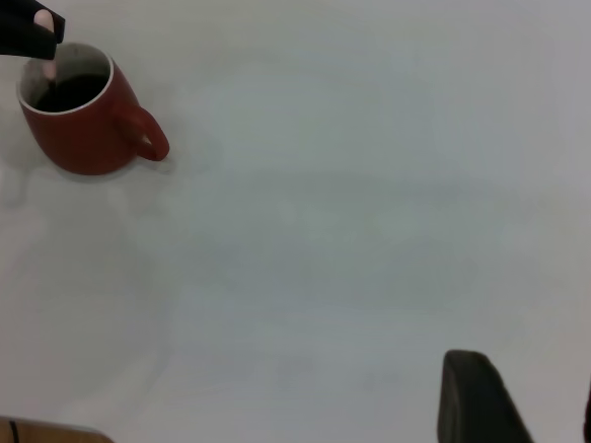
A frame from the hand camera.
- Point column 209, row 289 is how far from the camera? Give it in cm.
- Roughly 52.1 centimeters.
- Find the distance between the red cup @ column 81, row 129 and the camera. Give it in cm.
- Roughly 52.6 centimeters.
- Find how much deeper point column 84, row 181 is than point column 351, row 411 in this image. Give it in cm.
- Roughly 11.2 centimeters.
